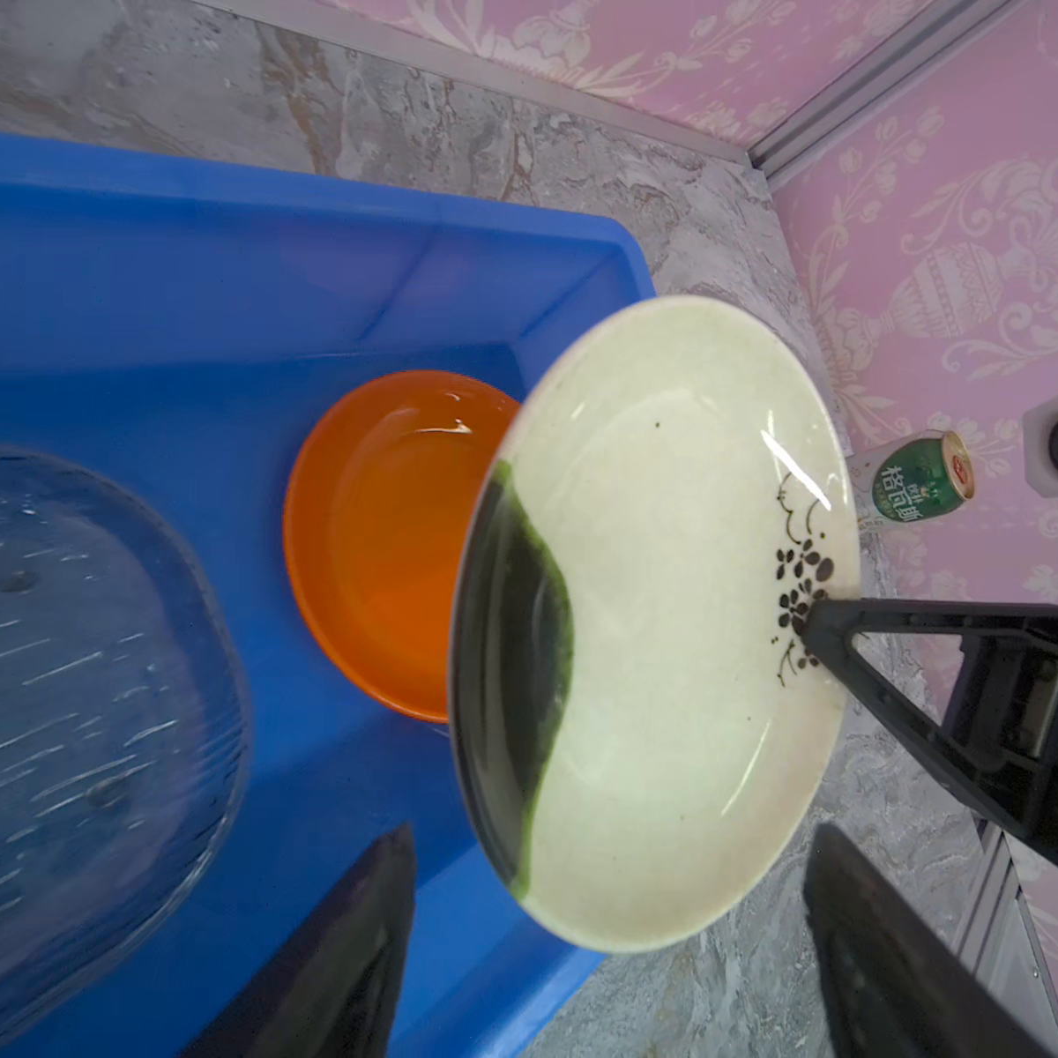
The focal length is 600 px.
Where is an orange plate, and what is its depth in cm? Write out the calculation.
Position in the image: (391, 468)
Edge pixels: (350, 677), (420, 370)
Size in pixels = √((420 − 350)² + (677 − 370)²) = 315 px
True size ≈ 12.7 cm
Depth = focal length × true size / size in pixels = 600 × 12.7 / 315 = 24.2 cm
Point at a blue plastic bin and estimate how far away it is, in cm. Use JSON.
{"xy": [133, 314], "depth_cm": 18.7}
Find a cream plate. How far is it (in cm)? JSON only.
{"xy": [644, 703], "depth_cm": 15.9}
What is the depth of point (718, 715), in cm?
17.8
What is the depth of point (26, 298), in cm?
16.4
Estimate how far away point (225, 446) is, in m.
0.23
